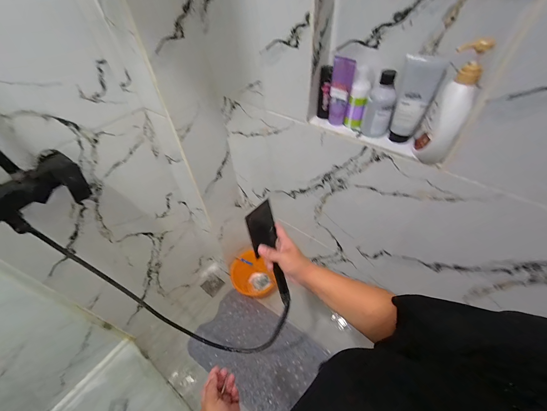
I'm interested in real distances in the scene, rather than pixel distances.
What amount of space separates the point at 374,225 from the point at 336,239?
19.8 cm

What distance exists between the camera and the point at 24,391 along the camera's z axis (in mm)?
925

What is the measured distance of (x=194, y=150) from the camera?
2.816 feet

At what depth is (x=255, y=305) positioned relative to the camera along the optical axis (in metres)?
1.35

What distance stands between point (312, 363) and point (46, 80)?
1381 mm

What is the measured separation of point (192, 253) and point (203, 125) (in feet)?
2.69

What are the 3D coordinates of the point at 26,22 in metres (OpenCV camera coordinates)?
(-0.538, -0.399, 0.532)

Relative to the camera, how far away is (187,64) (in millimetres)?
709

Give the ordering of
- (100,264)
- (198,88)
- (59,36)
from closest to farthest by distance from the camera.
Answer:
(59,36), (198,88), (100,264)

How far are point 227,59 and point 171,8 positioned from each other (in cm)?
19.8

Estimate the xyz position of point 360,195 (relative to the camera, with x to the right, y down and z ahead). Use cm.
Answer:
(25.4, -3.0, 71.6)

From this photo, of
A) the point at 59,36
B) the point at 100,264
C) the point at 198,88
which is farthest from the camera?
the point at 100,264

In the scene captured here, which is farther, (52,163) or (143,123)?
(143,123)

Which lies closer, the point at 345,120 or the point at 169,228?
the point at 345,120

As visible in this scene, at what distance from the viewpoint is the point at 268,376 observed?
1120 millimetres

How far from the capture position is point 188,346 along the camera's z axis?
120.9cm

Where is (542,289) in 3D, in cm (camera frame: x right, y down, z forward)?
(60.6, 18.9, 55.1)

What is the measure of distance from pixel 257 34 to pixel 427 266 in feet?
2.59

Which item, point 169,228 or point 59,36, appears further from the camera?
point 169,228

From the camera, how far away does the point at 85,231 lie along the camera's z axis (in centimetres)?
81.5

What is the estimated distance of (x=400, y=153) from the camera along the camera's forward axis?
0.56 m

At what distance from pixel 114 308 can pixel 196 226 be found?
478 mm

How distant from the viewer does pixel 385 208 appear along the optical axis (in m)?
0.69
